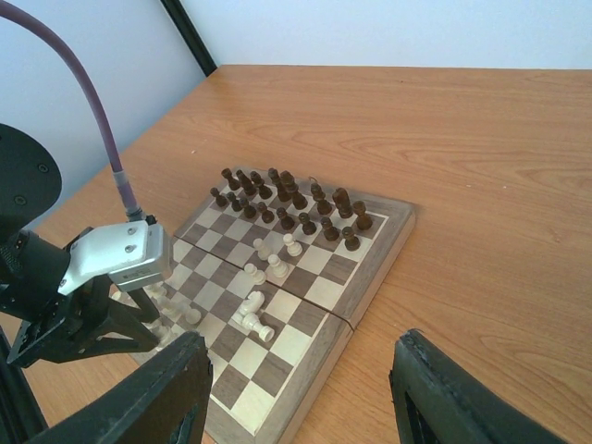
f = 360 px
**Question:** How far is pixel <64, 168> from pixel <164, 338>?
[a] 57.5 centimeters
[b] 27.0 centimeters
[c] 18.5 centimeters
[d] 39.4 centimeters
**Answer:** [a] 57.5 centimeters

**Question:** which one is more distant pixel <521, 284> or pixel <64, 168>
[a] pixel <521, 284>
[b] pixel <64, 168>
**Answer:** [b] pixel <64, 168>

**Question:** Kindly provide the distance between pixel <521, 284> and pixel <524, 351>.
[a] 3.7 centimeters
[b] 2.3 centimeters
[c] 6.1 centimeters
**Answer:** [c] 6.1 centimeters

